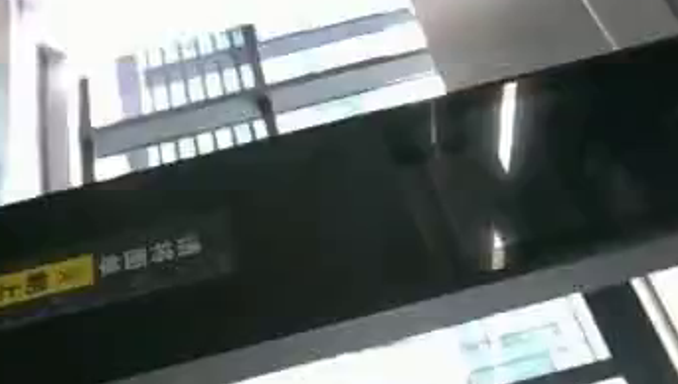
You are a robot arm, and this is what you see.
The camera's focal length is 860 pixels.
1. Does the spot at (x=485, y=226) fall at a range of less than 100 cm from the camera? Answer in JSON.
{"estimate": true}
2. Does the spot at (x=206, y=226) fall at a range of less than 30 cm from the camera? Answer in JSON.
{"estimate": false}
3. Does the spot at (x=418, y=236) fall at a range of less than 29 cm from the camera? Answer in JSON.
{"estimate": false}
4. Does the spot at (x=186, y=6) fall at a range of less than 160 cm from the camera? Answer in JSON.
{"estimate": false}
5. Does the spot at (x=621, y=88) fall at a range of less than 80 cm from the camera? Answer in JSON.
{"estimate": true}
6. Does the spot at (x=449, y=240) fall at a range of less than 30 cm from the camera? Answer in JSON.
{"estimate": false}
